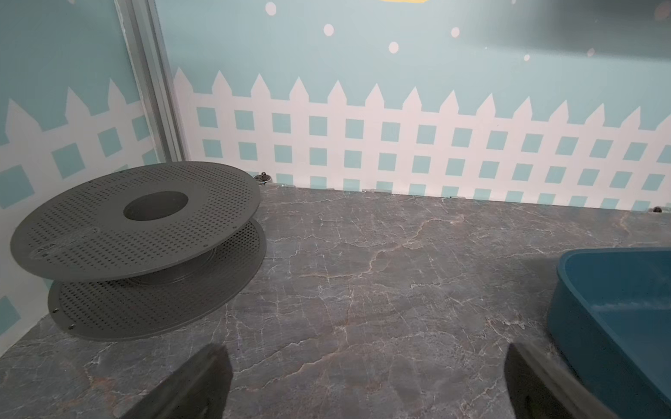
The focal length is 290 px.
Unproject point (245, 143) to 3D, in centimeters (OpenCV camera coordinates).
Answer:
(-15.0, -10.6, 50.3)

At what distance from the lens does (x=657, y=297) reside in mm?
283

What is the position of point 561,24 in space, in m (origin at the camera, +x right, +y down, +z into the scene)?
(0.322, -0.246, 0.372)

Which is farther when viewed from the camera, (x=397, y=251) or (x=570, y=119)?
(x=570, y=119)

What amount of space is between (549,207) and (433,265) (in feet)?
0.908

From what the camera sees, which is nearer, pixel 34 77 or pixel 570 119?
pixel 34 77

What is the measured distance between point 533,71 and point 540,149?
0.124 m

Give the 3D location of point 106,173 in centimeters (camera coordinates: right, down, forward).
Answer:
(-29.6, -4.5, 40.5)

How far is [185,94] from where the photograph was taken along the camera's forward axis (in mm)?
474

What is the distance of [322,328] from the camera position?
27.3 cm

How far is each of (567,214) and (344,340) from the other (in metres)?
0.424

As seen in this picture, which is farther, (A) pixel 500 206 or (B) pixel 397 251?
(A) pixel 500 206

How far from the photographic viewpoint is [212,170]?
37.5 cm

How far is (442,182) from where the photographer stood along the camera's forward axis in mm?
505

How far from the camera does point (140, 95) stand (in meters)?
0.446

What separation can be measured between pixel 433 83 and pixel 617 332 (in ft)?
1.187

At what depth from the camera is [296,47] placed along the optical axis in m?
0.425

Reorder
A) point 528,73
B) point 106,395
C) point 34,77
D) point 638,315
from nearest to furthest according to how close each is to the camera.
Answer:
1. point 106,395
2. point 638,315
3. point 34,77
4. point 528,73

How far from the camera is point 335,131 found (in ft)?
1.574

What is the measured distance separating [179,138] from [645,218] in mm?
783

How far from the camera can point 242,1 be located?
0.405m

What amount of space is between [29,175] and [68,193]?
0.040 metres

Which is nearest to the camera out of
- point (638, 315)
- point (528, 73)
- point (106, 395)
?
point (106, 395)
